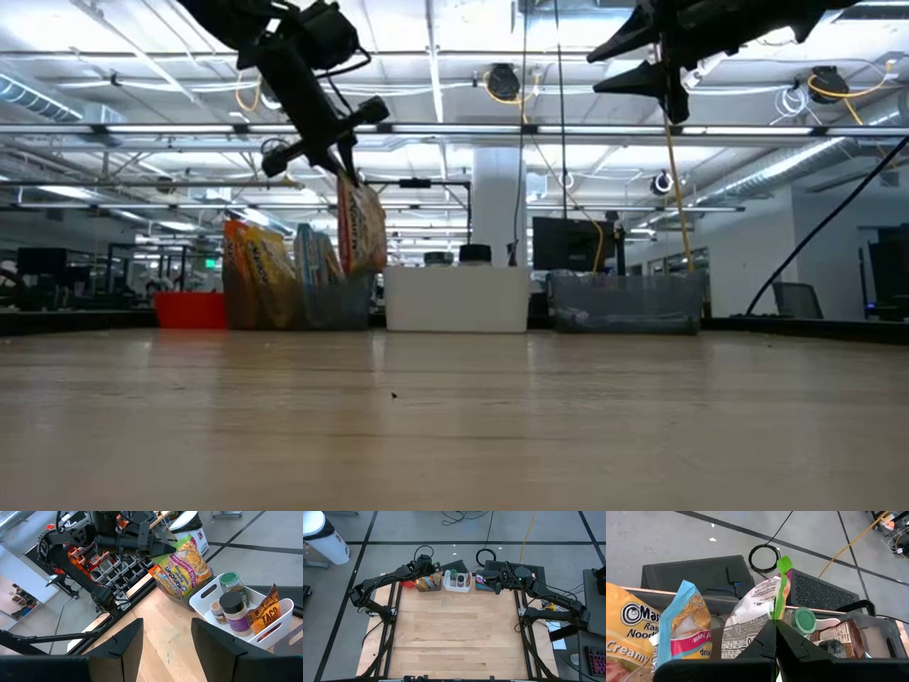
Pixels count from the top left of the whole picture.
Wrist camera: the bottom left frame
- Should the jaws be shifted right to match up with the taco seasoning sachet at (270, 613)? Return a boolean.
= True
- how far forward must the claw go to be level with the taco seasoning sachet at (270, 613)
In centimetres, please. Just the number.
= 15.8
